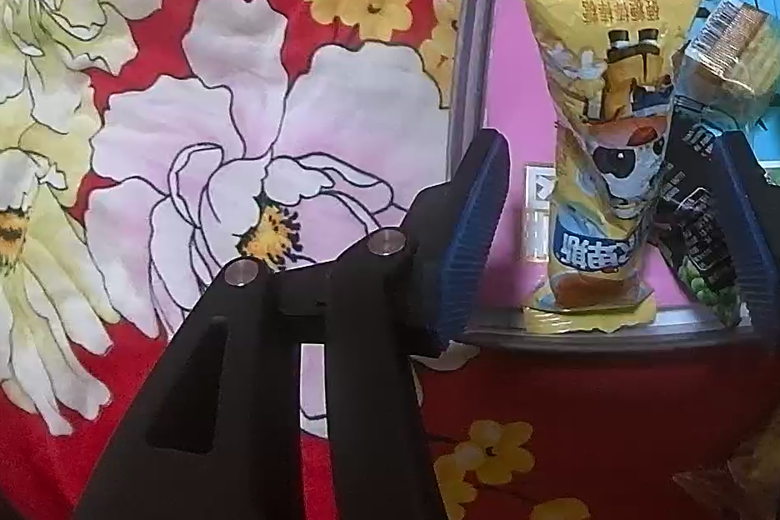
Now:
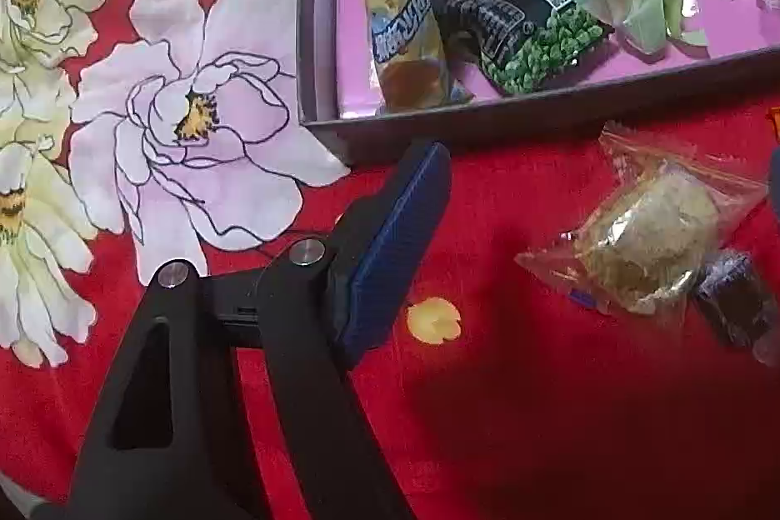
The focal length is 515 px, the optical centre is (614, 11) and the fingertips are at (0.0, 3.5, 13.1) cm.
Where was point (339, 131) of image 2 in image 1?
[488, 346]
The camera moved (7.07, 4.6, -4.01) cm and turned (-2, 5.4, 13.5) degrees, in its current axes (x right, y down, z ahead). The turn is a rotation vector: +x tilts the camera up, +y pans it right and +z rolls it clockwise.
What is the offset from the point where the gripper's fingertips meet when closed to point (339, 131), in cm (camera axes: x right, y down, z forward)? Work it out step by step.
Same point in image 1: (488, 346)
Lens distortion: too large to triangulate
Depth by eye: about 14.7 cm
Right of the camera: about -8.9 cm
Down from the camera: about 3.9 cm
From the fingertips = (right, down, depth) - fingertips = (-8.9, 3.9, 14.7) - (0.0, 3.5, 13.1) = (-8.9, 0.4, 1.6) cm
Between the fingers? no
